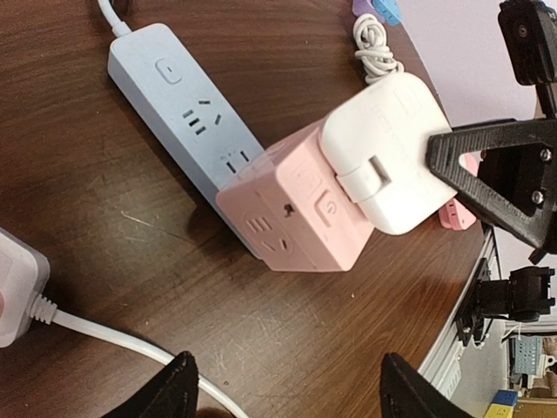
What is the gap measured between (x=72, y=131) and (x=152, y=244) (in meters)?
0.085

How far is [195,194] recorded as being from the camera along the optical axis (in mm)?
181

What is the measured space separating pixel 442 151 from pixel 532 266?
0.413 meters

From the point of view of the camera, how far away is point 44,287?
11.7 centimetres

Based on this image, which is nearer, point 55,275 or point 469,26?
point 55,275

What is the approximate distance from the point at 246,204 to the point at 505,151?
148 mm

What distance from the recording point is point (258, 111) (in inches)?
8.77

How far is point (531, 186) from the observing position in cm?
11.5

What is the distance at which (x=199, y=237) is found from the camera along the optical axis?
178 millimetres

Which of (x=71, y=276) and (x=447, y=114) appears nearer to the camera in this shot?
(x=71, y=276)

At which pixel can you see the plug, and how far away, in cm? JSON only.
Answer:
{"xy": [387, 148], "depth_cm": 11.6}

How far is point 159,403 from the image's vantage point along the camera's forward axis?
0.063 m

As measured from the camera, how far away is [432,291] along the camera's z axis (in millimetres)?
346

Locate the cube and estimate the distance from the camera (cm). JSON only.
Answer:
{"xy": [300, 209], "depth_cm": 11.8}

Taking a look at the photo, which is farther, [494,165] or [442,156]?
[494,165]

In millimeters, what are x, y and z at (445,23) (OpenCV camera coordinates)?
(333, -406, 458)

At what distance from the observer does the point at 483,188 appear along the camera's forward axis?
0.115 m

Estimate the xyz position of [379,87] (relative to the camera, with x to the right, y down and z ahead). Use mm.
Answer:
(39, -54, 110)

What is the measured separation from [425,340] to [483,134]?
30.0cm
